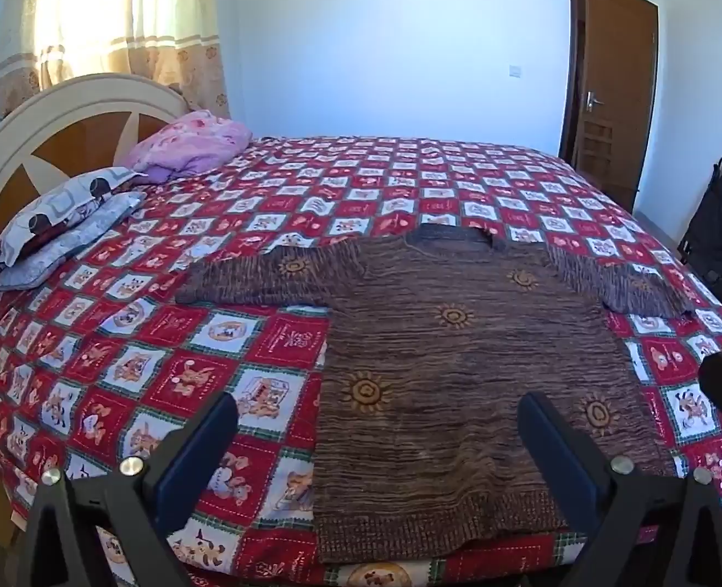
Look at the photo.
From this vantage point, how far off is pixel (216, 501)? Measure in centimetres. Tell me briefly.
Answer:
Looks like 25.0 cm.
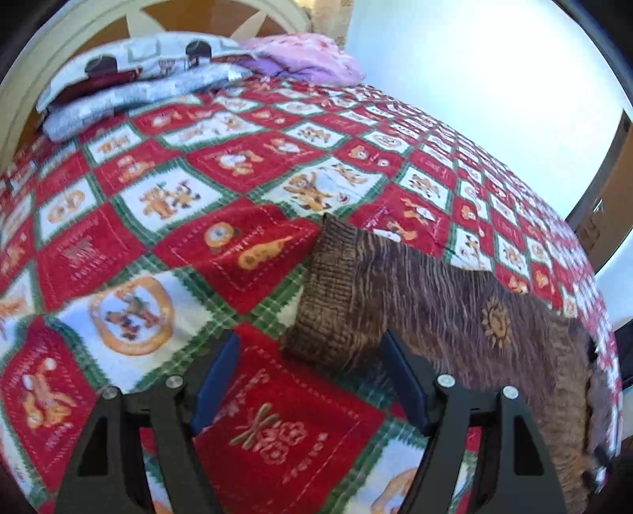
From this vantage point, how far off is pixel (481, 167)? Measure in centimetres. Tell me briefly.
Answer:
Looks like 53.7 cm.
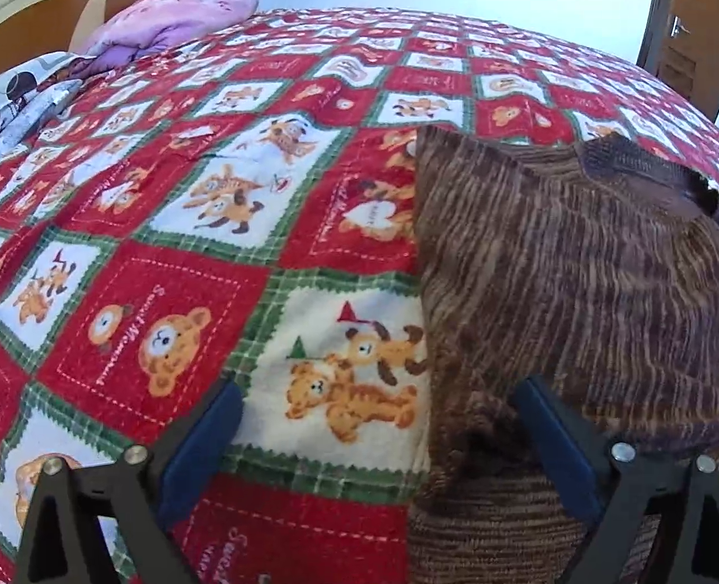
From this vantage point, how far off is pixel (372, 316)? Measure in centimetres. Tell me briefly.
Answer:
Looks like 13.9 cm.
